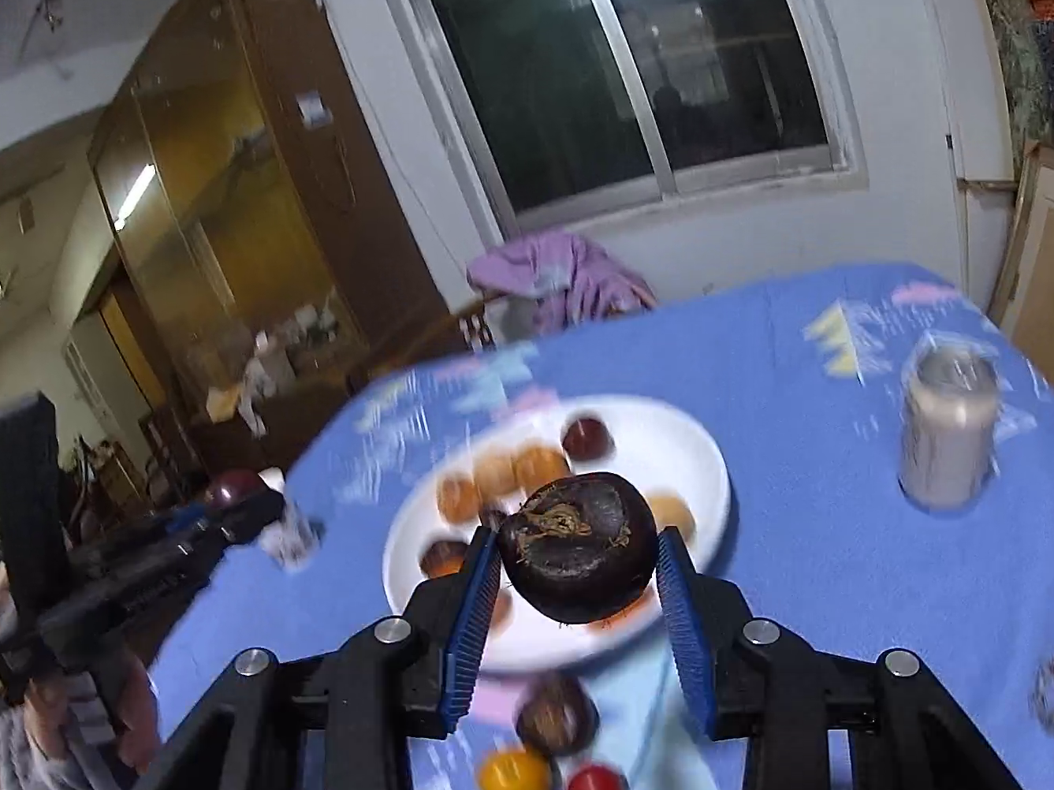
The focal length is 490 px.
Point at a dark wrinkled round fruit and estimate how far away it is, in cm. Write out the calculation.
Pixel: (578, 546)
Edge pixels: (510, 583), (650, 514)
Span in pixels = √((650 - 510)² + (583 - 514)²) = 156 px
Physical span ≈ 4.0 cm
Depth = focal length × physical span / span in pixels = 490 × 4.0 / 156 = 12.6 cm
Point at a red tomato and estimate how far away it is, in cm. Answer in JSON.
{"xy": [596, 784], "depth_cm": 17.7}
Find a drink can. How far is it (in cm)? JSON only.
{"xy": [951, 393], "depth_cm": 21.0}
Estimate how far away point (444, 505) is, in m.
0.379
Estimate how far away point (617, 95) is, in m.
1.214
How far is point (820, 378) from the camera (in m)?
0.396
